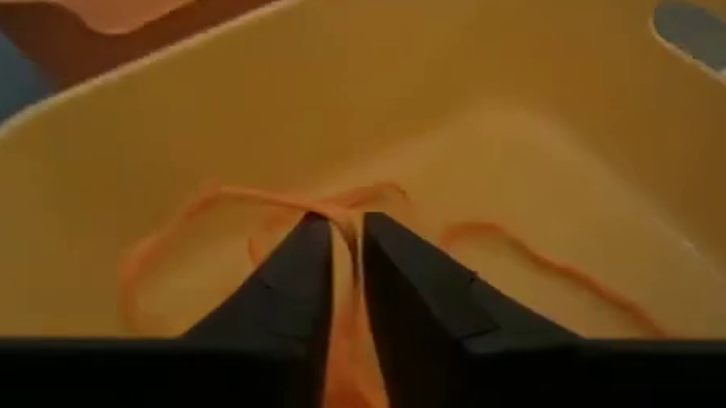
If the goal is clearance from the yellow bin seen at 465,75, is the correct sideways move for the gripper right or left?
Left.

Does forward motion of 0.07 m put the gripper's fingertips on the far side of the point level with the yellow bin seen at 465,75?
No.

